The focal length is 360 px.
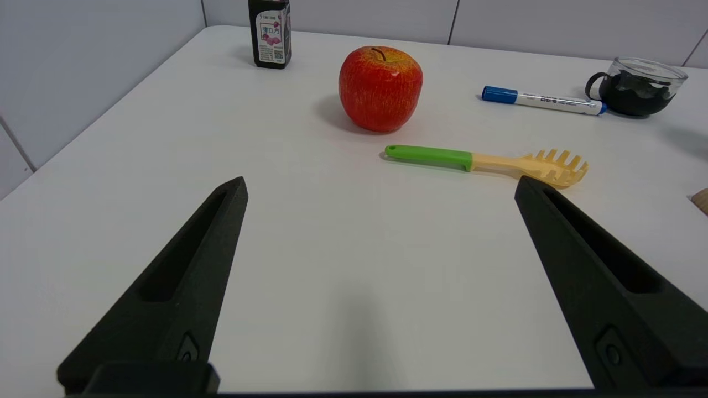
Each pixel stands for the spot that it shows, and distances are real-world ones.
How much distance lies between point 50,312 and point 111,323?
6.83 inches

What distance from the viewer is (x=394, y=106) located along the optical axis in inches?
12.77

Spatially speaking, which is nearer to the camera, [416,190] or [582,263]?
[582,263]

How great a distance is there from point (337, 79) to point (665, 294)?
0.427m

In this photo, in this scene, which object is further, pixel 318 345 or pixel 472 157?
pixel 472 157

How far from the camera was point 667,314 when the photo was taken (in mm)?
69

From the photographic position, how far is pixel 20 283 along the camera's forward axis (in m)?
0.201

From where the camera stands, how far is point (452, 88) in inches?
18.04

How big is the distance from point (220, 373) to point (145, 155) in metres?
0.211

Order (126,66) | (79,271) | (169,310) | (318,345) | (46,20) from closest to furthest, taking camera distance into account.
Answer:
(169,310) < (318,345) < (79,271) < (46,20) < (126,66)

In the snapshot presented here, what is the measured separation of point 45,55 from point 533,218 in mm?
366

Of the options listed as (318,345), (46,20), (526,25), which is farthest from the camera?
(526,25)

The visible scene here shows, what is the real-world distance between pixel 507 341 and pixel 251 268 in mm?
155

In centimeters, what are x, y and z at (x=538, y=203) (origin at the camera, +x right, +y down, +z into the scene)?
(5.4, 0.0, 10.7)

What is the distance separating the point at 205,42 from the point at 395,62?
342 mm

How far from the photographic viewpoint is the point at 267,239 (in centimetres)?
24.0

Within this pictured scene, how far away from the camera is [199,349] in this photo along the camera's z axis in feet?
0.256

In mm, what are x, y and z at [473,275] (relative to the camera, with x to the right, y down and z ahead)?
(74, 46, 230)

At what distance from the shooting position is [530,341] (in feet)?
0.650

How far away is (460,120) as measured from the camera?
0.392 metres

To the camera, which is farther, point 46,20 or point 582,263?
point 46,20

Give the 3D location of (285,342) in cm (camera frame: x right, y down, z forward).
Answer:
(-3.9, 7.3, 18.7)

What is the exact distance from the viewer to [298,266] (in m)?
0.225
